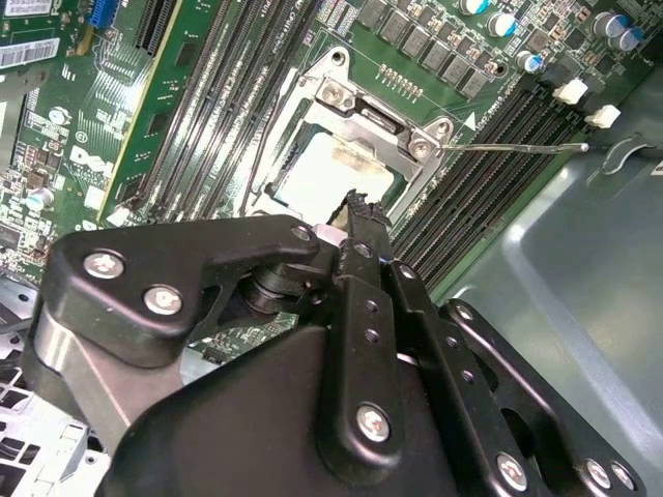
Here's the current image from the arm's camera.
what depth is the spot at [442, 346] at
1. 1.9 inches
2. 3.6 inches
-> 2
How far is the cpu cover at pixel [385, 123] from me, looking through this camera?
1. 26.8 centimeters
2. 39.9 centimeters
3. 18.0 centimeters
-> 3
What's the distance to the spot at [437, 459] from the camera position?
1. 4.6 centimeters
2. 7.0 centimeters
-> 2
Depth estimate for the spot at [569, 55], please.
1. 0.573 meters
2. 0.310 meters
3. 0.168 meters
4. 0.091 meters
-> 3
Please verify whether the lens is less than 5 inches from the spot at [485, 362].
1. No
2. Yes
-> 2
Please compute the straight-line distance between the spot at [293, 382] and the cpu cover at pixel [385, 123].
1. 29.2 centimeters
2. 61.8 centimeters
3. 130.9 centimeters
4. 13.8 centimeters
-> 4
